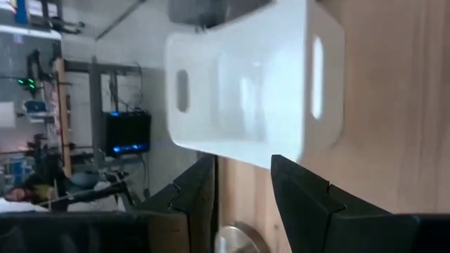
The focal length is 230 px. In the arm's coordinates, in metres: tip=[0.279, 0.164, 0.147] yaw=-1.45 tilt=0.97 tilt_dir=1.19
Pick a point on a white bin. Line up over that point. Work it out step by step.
White bin: at (261, 65)
Going straight down, the gripper lands at: (366, 156)
Gap right in the picture ≈ -0.102 m
Gap up in the picture ≈ 0.102 m
Picture right, in the arm's axes = (cos(yaw), sin(yaw)) = (cos(-1.45), sin(-1.45)) = (0.121, -0.993)
Picture up, in the arm's axes = (-sin(yaw), cos(yaw)) = (0.993, 0.121)
Move = gap right × picture right + gap up × picture up = -0.102 × (0.121, -0.993) + 0.102 × (0.993, 0.121) = (0.089, 0.114) m
Goal = tip + move = (0.279, 0.164) + (0.089, 0.114) = (0.368, 0.278) m
Length of the move = √(0.089² + 0.114²) = 0.145 m
Lined up before the move (within 0.02 m)? 0.145 ≥ 0.02, so no
